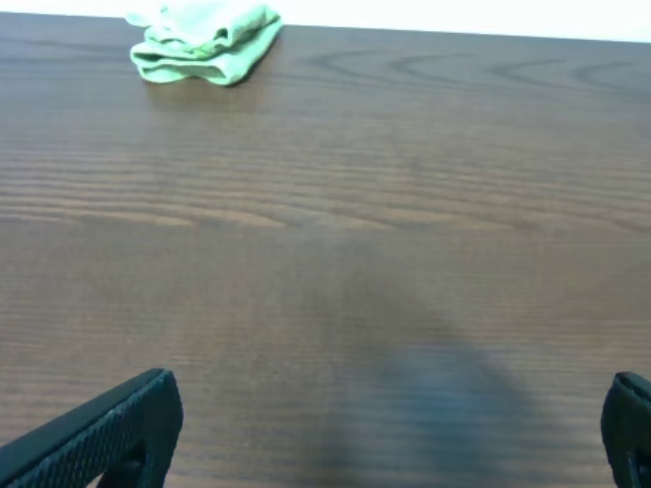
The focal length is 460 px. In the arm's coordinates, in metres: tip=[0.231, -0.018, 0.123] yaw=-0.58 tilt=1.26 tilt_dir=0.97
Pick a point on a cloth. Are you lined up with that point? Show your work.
Cloth: pixel (207, 43)
Going straight down, the gripper lands: below the picture
Gap right in the picture: about -0.165 m
Gap up in the picture: about 0.385 m
Picture right, in the arm's axes = (cos(yaw), sin(yaw)) = (cos(-0.58), sin(-0.58)) = (0.836, -0.548)
Picture up, in the arm's axes = (-sin(yaw), cos(yaw)) = (0.548, 0.836)
Move = gap right * picture right + gap up * picture up = -0.165 * (0.836, -0.548) + 0.385 * (0.548, 0.836) = (0.073, 0.412) m
New position = tip + move = (0.231, -0.018) + (0.073, 0.412) = (0.304, 0.394) m
Distance to move = sqrt(0.073^2 + 0.412^2) = 0.418 m
Lined up (within 0.02 m)? 0.418 >= 0.02, so no
